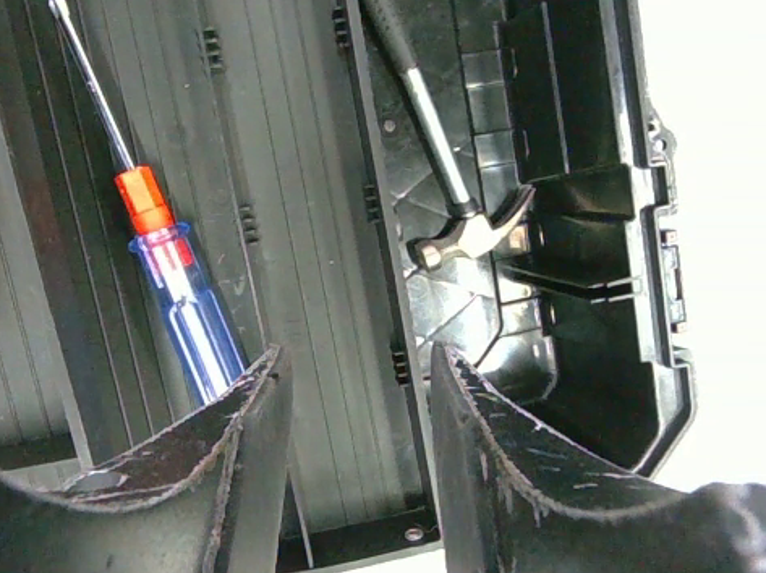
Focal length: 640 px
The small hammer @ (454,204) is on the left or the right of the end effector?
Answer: right
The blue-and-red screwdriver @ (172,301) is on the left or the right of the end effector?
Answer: left
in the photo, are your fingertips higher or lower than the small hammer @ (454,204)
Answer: lower
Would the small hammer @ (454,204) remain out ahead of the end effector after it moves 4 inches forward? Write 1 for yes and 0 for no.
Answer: 1
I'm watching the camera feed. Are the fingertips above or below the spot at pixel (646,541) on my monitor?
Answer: above
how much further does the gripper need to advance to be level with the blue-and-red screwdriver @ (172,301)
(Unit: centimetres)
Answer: 7.0
